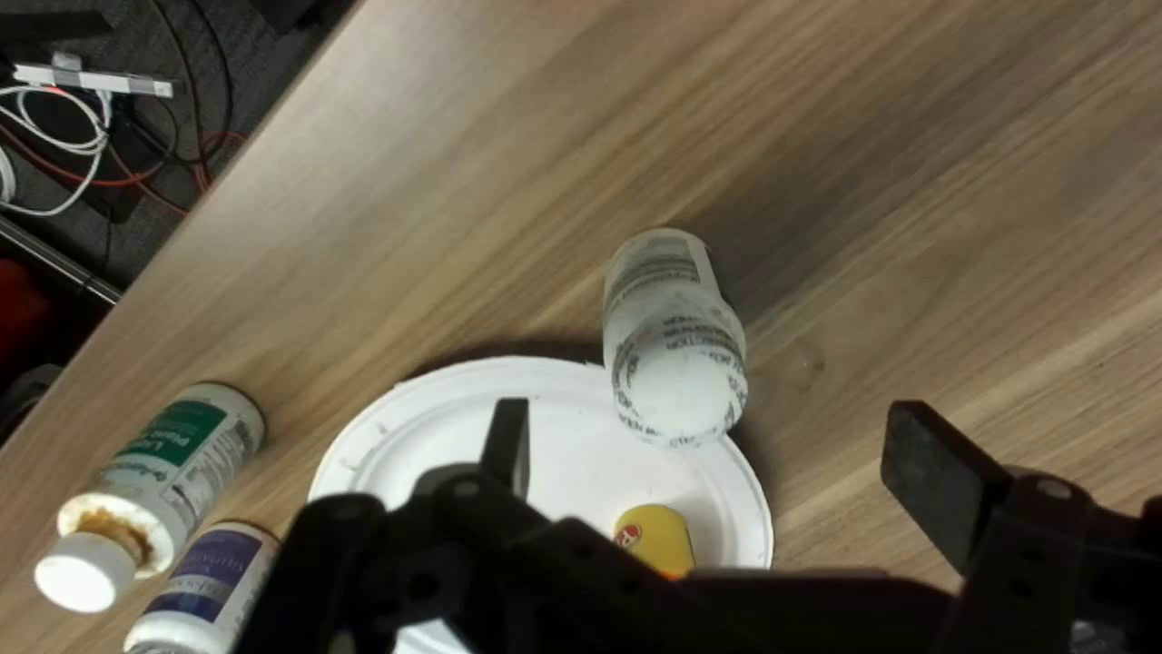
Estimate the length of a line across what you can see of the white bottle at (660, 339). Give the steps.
Actual size ≈ 4.4 cm
Edge pixels: (602, 356), (738, 318)
Apparent size = √((738 - 602)² + (356 - 318)²) = 141 px
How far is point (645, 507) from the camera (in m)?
0.32
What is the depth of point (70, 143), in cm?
132.8
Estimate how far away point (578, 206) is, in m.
0.26
